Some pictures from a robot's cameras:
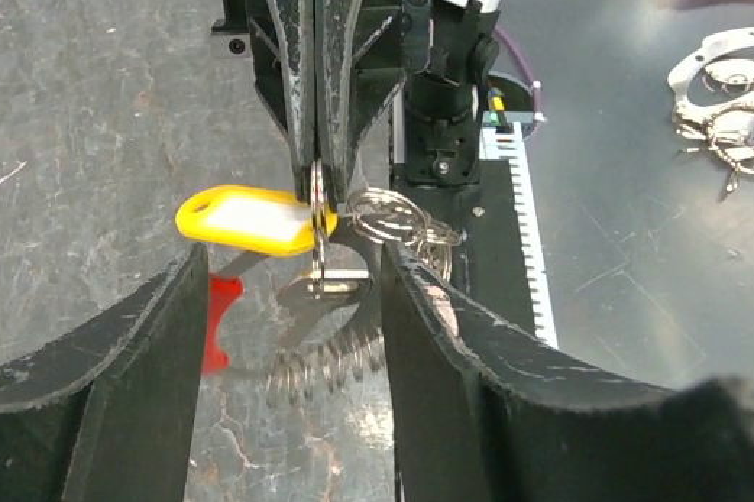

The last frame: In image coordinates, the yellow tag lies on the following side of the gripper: left.
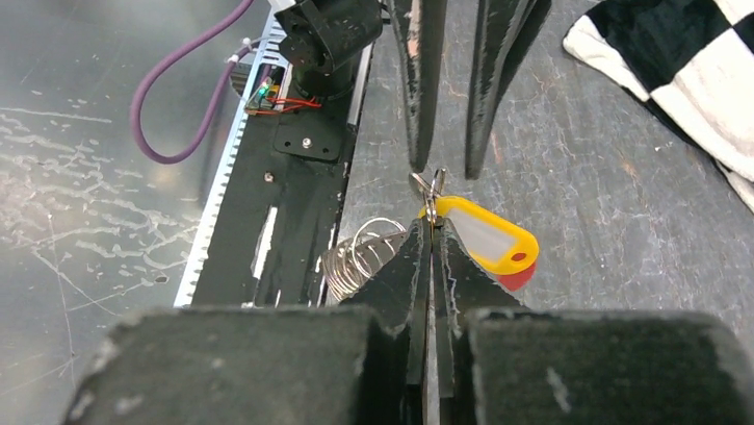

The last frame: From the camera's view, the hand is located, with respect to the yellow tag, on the left.
